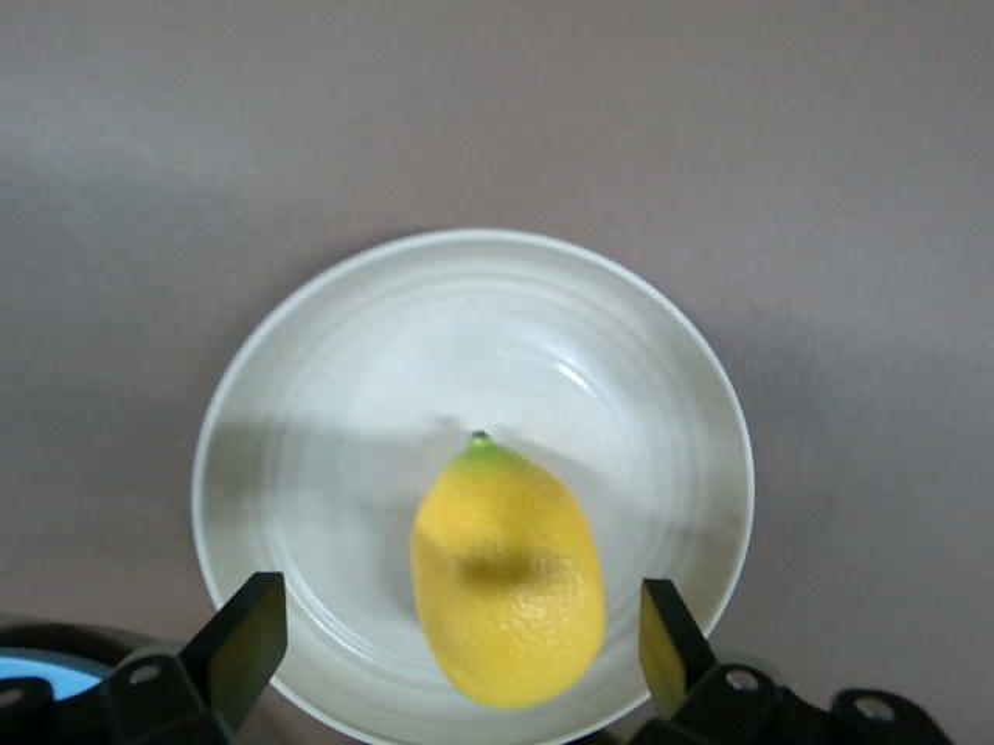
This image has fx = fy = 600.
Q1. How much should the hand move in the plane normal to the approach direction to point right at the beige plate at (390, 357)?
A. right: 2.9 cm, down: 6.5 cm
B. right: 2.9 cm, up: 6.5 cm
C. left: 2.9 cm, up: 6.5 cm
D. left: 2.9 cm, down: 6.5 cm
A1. C. left: 2.9 cm, up: 6.5 cm

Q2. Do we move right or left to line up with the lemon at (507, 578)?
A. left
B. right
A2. B. right

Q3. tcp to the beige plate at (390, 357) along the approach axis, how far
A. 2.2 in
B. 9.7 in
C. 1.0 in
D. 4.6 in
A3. A. 2.2 in

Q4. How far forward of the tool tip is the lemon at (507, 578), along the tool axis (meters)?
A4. 0.013 m

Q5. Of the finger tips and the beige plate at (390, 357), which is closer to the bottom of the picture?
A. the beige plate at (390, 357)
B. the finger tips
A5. B. the finger tips

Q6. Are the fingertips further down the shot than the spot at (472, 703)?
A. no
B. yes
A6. A. no

